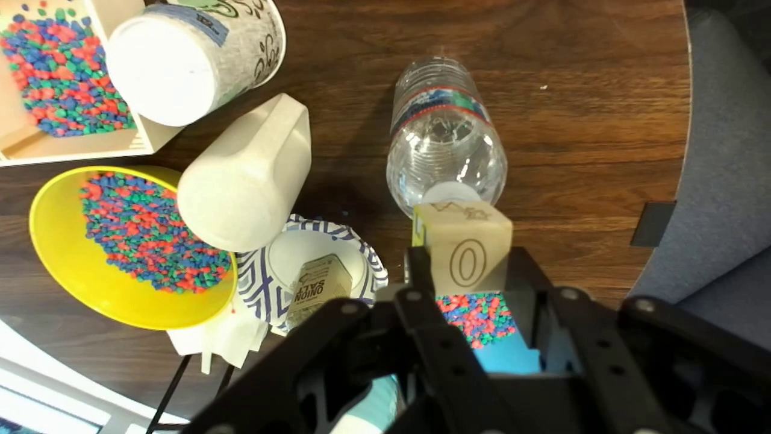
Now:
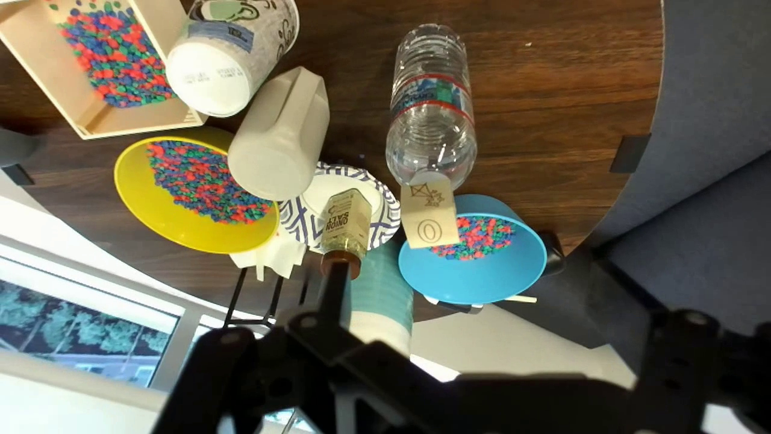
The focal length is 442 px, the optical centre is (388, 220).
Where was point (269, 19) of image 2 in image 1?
[250, 25]
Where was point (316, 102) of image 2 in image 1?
[296, 138]
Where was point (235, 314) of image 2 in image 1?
[163, 418]
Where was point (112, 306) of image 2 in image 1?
[19, 411]
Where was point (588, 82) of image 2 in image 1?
[608, 136]
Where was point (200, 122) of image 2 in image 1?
[150, 149]
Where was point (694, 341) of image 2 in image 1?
on the gripper
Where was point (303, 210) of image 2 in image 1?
[269, 279]
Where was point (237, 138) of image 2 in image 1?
[194, 163]
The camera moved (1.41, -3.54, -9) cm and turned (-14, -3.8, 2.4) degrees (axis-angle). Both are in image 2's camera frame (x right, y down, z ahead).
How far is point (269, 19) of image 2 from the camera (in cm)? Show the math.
Match in image 1: (250, 25)
Lens distortion: small
With the camera's turn undone = (250, 25) rotated by (14, 3.8, -2.4) degrees = (252, -110)
Shift in y = -110 - 19 = -129 px
Pixels from centre = -110 - 220 = -330 px
Depth = (focal length * move down - pixels from centre * move ahead) / shift = (442 * (-3.54) - (-330) * (-9)) / (-129) = (-1564.68 - 2970) / (-129) = -4534.68 / (-129) = 35.2 cm
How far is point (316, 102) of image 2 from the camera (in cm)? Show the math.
Match in image 1: (296, 138)
Lens distortion: small
With the camera's turn undone = (296, 138) rotated by (14, 3.8, -2.4) degrees = (314, 24)
Shift in y = 24 - 102 = -78 px
Pixels from centre = 24 - 220 = -196 px
Depth = (focal length * move down - pixels from centre * move ahead) / shift = (442 * (-3.54) - (-196) * (-9)) / (-78) = (-1564.68 - 1764) / (-78) = -3328.68 / (-78) = 42.7 cm
